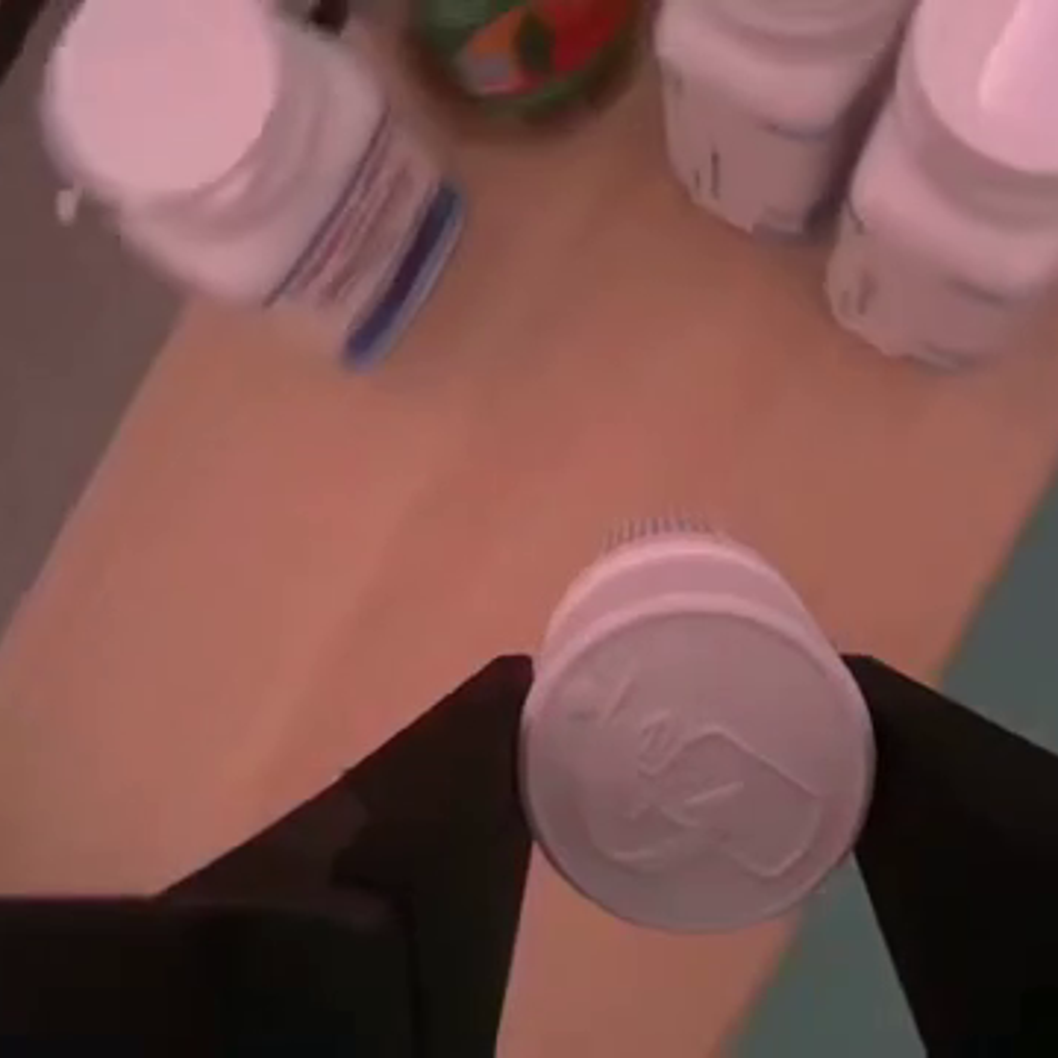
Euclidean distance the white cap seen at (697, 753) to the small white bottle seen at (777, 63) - 11.8 cm.
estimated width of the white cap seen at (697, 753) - 3.3 cm.
